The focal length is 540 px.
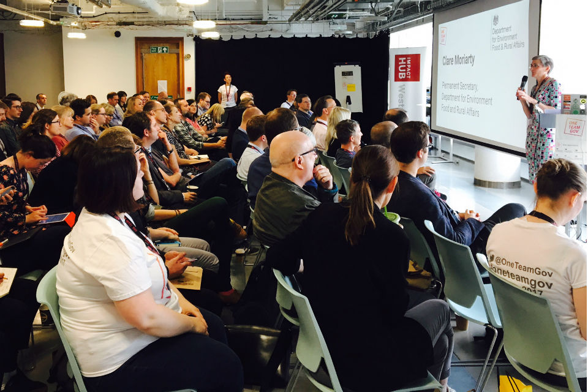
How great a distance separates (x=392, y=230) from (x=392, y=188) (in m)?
0.33

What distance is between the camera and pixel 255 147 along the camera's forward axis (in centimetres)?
483

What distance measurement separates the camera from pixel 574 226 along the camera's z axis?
5414 millimetres

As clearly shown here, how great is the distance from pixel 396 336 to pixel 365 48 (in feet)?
45.4

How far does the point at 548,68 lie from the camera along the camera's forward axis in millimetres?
5531

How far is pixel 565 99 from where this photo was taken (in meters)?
4.96

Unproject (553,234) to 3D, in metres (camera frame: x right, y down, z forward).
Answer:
(0.95, 0.14, 1.96)

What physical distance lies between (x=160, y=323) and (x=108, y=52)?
48.5 ft

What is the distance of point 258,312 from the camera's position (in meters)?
3.16

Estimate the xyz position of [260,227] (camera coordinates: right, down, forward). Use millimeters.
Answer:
(-175, 165, 2816)

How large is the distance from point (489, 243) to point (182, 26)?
46.7 ft

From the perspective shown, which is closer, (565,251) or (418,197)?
(565,251)

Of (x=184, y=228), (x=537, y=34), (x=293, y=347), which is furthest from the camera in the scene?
(x=537, y=34)

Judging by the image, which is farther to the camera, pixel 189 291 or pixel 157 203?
pixel 157 203

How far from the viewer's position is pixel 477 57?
7.50 m

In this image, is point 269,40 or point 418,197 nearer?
point 418,197

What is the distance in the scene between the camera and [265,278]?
288 centimetres

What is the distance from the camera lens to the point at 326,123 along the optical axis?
750cm

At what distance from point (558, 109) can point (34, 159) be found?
15.8ft

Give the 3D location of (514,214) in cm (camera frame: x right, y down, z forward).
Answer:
(136, 12, 333)

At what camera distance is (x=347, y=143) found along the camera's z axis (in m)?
5.02

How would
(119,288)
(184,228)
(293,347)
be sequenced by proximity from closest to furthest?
(119,288)
(293,347)
(184,228)

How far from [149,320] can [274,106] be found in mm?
13869
